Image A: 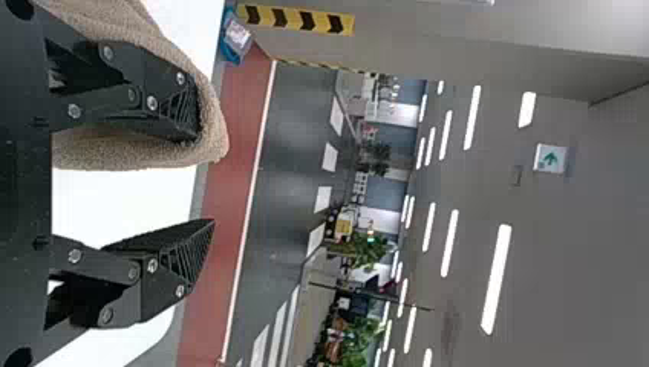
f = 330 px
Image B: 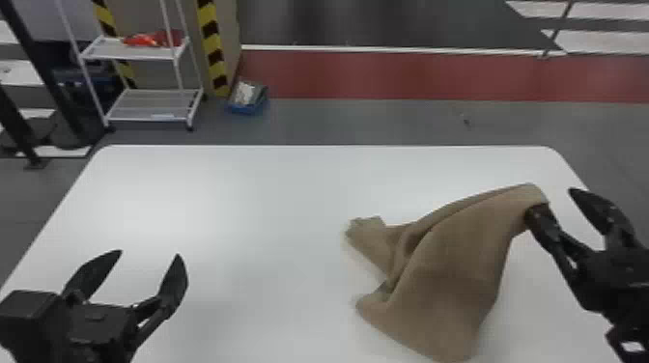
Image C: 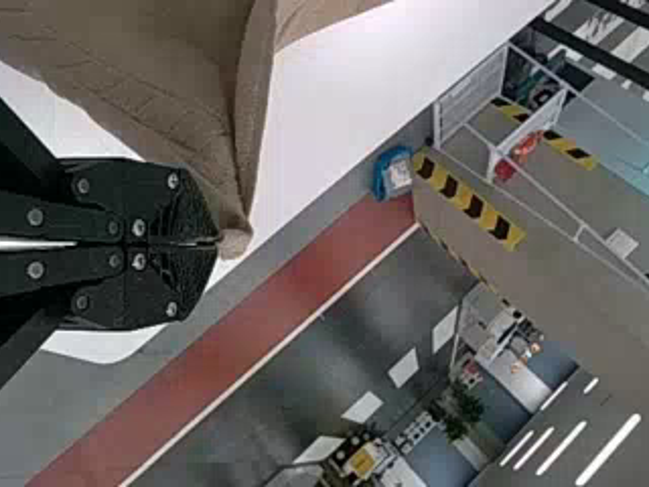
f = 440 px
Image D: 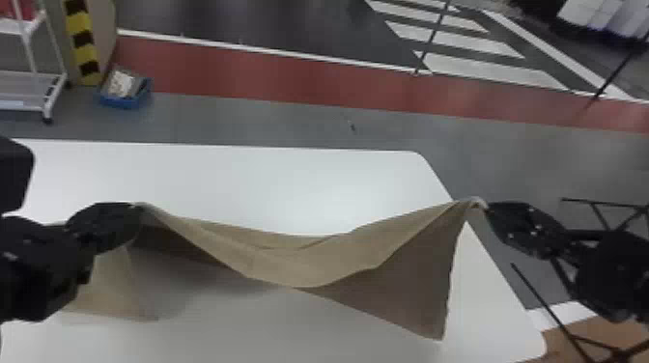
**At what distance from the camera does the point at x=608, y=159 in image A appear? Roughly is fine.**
Close to 2.3 m.

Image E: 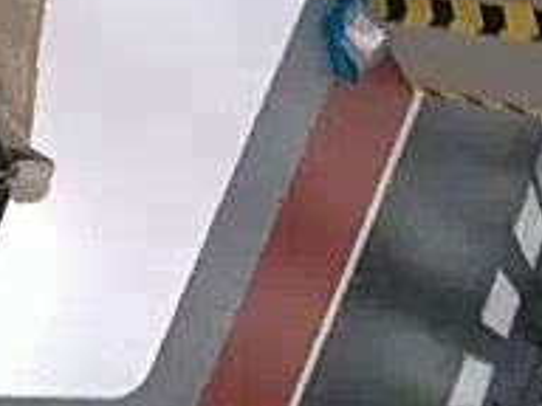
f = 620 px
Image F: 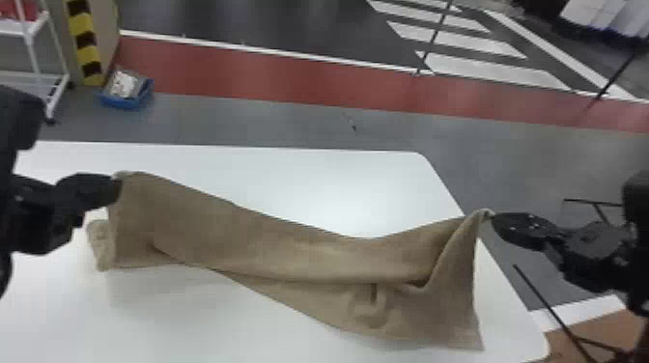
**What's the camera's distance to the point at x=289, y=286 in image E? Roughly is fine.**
2.7 m from the camera.

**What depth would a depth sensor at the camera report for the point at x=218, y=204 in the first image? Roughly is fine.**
Maybe 2.5 m.

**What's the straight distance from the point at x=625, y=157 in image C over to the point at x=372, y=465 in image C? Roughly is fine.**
Looks like 7.4 m.

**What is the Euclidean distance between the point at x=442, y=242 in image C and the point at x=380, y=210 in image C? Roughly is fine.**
Roughly 0.6 m in a straight line.

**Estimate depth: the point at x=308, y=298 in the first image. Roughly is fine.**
That's 7.5 m.

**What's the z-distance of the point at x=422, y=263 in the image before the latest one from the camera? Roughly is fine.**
4.2 m, roughly.

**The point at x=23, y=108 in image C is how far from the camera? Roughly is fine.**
0.4 m from the camera.

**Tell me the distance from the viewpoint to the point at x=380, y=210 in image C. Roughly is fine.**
Around 2.8 m.

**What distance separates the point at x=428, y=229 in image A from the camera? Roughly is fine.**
Somewhere near 8.4 m.

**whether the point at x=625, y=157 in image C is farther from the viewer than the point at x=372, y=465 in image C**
Nope.

